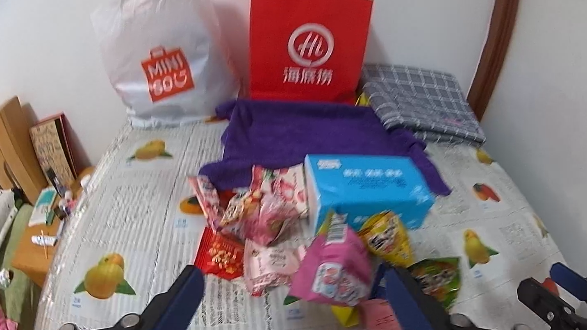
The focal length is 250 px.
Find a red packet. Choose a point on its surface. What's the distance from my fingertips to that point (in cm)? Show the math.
Where the fingertips would meet: pixel (293, 265), depth ≈ 13.1 cm
Red packet: pixel (221, 256), depth ≈ 23.4 cm
Forward = object depth - fingertip depth = 23.4 - 13.1 = 10.3 cm
Right of the fingertips ≈ -7.0 cm
Down from the fingertips ≈ 2.0 cm
Total distance = √(forward² + right² + down²) = √(10.3² + (-7.0)² + 2.0²) = 12.6 cm
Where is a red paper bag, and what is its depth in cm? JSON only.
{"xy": [310, 42], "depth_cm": 40.1}
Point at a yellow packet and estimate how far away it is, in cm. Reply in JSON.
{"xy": [385, 239], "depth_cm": 25.5}
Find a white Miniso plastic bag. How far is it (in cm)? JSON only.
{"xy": [164, 51], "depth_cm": 33.5}
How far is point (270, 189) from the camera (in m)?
0.31
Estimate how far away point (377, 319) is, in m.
0.20
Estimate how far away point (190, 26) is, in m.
0.32
